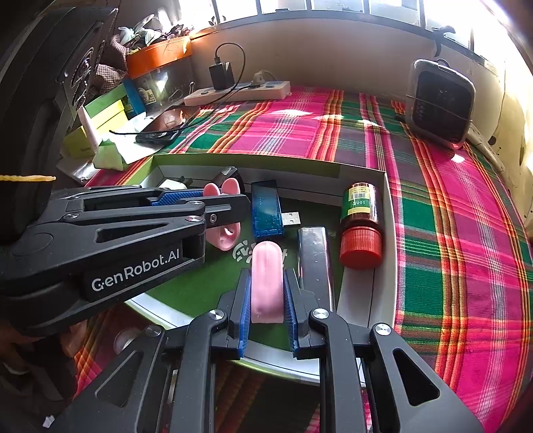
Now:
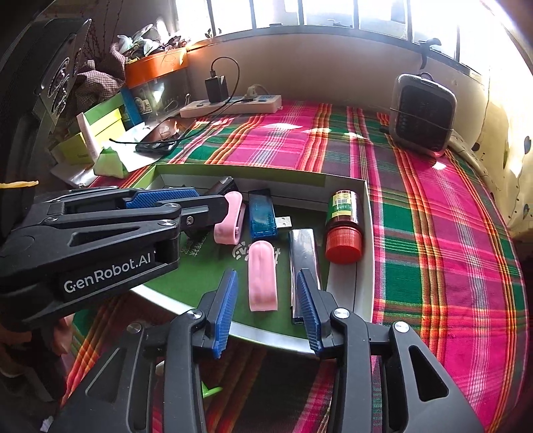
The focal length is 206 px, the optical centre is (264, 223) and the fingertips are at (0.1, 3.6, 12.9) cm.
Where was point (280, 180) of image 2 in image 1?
[288, 170]
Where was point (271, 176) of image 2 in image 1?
[279, 165]
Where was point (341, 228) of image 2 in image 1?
[359, 229]
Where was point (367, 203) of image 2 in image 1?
[388, 198]
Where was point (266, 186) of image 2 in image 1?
[272, 176]
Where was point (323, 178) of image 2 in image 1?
[337, 168]
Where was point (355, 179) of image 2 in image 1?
[373, 170]
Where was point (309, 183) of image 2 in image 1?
[322, 173]
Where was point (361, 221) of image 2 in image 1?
[381, 219]
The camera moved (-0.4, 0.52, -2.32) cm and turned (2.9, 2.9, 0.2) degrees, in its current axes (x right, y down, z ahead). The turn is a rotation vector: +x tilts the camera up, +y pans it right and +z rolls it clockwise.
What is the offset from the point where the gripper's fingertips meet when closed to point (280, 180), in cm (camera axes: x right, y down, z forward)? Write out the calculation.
Match in image 1: (288, 170)
Lens distortion: small
Without the rotation = (288, 170) rotated by (-2.9, -2.9, -0.2) degrees = (277, 181)
Shift in x = 277 - 280 = -3 px, too small to triangulate
Depth by eye ~ 19.3 cm
Right of the camera = (x - centre x) * depth / focal length = (280 - 264) * 19.3 / 206 = 1.5 cm
Down from the camera = (y - centre y) * depth / focal length = (180 - 223) * 19.3 / 206 = -4.0 cm
Offset = (right, down, depth) - fingertips = (1.5, -4.0, 19.3) - (0.1, 3.6, 12.9) = (1.4, -7.6, 6.4) cm
Between the fingers? no
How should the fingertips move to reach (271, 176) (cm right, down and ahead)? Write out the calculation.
Match in image 1: (279, 165)
Lens distortion: small
Without the rotation = (279, 165) rotated by (-2.9, -2.9, -0.2) degrees = (268, 176)
Shift in x = 268 - 271 = -3 px, too small to triangulate
Depth by eye ~ 19.3 cm
Right of the camera = (x - centre x) * depth / focal length = (271 - 264) * 19.3 / 206 = 0.7 cm
Down from the camera = (y - centre y) * depth / focal length = (176 - 223) * 19.3 / 206 = -4.4 cm
Offset = (right, down, depth) - fingertips = (0.7, -4.4, 19.3) - (0.1, 3.6, 12.9) = (0.6, -8.0, 6.4) cm
Between the fingers? no
